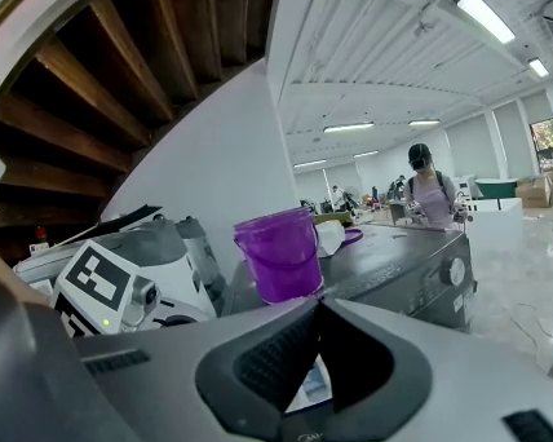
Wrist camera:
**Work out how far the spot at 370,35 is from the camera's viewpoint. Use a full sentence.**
The camera sees the spot at 370,35 at a depth of 1.40m.

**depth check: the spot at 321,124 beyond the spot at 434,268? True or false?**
True

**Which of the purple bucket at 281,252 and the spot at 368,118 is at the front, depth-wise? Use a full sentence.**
Of the purple bucket at 281,252 and the spot at 368,118, the one in front from the camera's view is the purple bucket at 281,252.

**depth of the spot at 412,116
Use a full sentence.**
Along the camera's viewing axis, the spot at 412,116 is 3.41m out.

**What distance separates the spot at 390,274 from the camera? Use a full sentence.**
The depth of the spot at 390,274 is 0.32m.

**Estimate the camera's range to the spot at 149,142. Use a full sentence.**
The distance from the camera to the spot at 149,142 is 1.49m.

